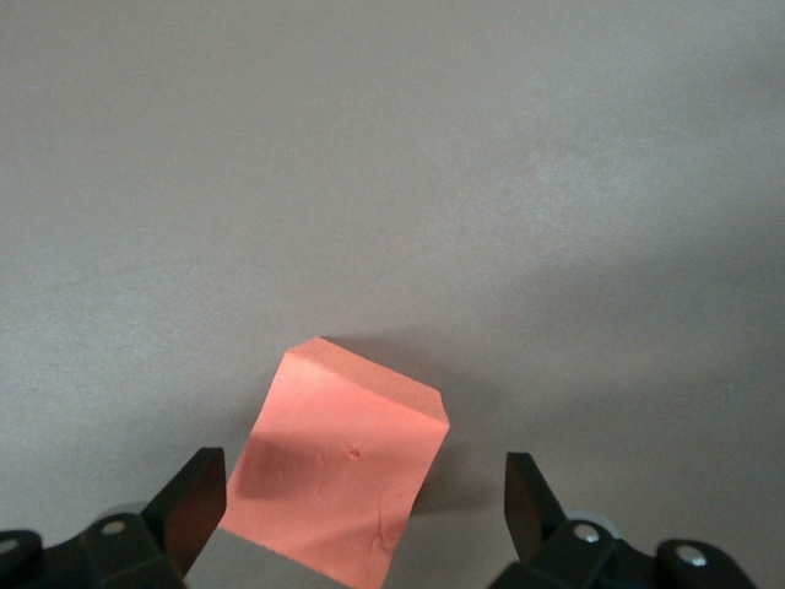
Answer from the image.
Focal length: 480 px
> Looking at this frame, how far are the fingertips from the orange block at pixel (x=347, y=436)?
approximately 2.6 centimeters
